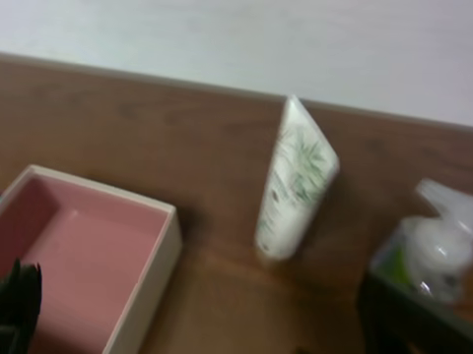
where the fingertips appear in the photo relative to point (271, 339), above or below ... above
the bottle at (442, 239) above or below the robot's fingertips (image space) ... above
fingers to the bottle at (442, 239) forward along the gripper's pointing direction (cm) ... 13.1
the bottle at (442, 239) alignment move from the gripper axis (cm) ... 18.8 to the right, 7.5 down
